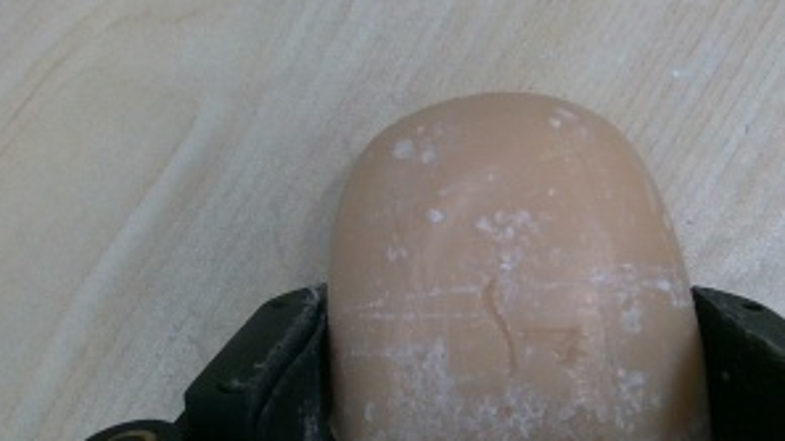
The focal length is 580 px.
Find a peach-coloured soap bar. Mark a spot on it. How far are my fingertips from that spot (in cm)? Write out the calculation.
Where the fingertips would meet: pixel (506, 328), depth ≈ 11.4 cm
Peach-coloured soap bar: pixel (522, 392), depth ≈ 7.0 cm
Ahead = object depth - fingertip depth = 7.0 - 11.4 = -4.4 cm
Right of the fingertips ≈ -0.2 cm
Down from the fingertips ≈ 0.5 cm
Distance = √(ahead² + right² + down²) = √((-4.4)² + (-0.2)² + 0.5²) = 4.4 cm
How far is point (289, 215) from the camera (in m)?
0.110
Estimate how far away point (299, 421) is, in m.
0.076
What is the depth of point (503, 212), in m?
0.074
